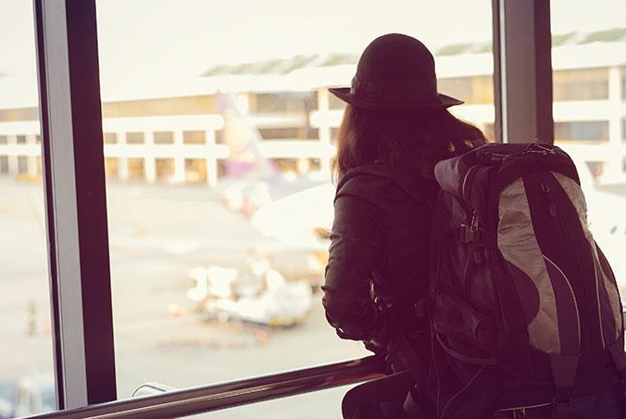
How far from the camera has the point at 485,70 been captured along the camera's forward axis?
2.57 metres

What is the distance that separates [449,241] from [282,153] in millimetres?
1915

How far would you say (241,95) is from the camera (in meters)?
3.41

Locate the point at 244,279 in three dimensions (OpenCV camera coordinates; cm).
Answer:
(-54, 56, 676)

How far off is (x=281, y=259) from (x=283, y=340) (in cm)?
87

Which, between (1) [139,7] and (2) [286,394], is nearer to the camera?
(2) [286,394]

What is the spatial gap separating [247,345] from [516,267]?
7193 mm

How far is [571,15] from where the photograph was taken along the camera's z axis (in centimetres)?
282

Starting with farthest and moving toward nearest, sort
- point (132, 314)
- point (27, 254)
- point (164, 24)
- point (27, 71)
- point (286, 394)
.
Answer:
point (132, 314), point (164, 24), point (27, 254), point (27, 71), point (286, 394)

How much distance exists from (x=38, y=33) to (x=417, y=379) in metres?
1.06

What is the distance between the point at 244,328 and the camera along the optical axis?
7.93m

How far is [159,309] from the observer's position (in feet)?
16.7

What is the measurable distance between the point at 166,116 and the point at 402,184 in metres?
1.48

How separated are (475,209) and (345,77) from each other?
1.71m

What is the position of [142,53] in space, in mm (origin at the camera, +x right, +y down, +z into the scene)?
(-484, -443, 2434)

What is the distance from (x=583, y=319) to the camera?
1254 mm

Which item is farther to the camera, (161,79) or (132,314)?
(132,314)

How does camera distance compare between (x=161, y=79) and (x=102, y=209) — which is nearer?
(x=102, y=209)

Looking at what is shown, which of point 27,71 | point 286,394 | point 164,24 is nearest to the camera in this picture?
point 286,394

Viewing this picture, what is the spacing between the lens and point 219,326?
7894 mm

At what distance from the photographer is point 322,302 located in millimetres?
1417

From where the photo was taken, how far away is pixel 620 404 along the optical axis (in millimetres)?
1298

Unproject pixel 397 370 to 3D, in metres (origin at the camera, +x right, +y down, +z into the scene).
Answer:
(0.15, 0.29, 1.50)
